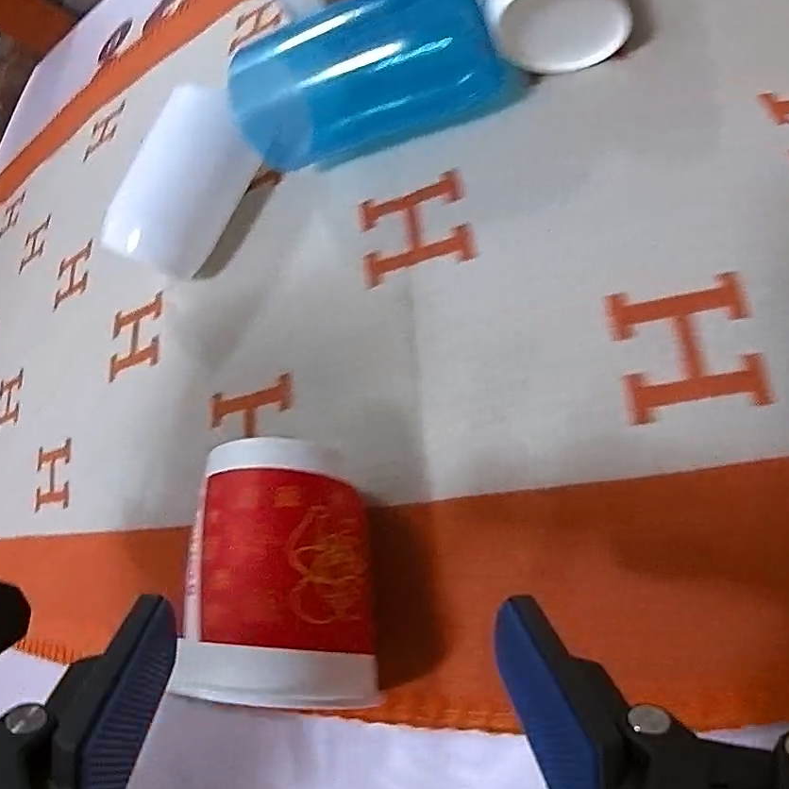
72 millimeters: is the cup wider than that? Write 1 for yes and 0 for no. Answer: 0
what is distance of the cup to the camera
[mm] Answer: about 155 millimeters
